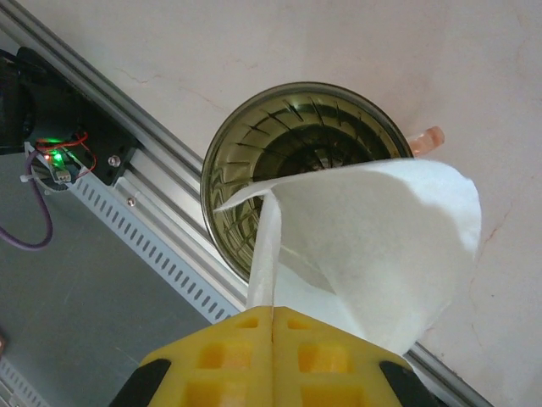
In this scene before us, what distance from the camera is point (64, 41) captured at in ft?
1.286

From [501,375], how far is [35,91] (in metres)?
0.513

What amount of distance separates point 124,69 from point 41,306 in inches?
14.49

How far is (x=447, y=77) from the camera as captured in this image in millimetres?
269

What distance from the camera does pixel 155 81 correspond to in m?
0.360

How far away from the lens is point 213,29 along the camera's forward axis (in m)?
0.328

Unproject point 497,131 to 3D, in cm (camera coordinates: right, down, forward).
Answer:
(18.3, -5.8, 26.4)

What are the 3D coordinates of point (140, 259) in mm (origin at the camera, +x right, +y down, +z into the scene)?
(-161, 70, 412)

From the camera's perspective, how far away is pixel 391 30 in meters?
0.277

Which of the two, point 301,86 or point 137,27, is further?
point 137,27

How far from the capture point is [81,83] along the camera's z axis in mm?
391

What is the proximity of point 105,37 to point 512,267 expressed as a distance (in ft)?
1.535

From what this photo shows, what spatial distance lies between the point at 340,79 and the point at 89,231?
0.361 metres

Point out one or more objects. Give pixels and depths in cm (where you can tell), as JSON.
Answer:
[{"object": "green dripper", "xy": [271, 144], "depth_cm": 19.4}, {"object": "coffee filter", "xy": [381, 246]}]

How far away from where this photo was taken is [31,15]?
15.80 inches

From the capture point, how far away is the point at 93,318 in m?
0.456

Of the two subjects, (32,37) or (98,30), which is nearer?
(98,30)
